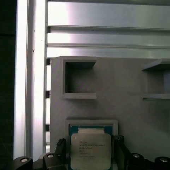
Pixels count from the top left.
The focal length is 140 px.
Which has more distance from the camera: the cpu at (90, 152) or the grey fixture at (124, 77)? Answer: the grey fixture
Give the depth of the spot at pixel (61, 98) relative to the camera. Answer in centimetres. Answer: ~16.4 cm
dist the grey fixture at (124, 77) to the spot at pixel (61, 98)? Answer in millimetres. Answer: ~79 mm
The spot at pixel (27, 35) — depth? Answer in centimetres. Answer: ~16.9 cm
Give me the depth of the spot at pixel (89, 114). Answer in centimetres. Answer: ~16.4 cm
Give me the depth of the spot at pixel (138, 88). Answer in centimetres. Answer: ~16.9 cm
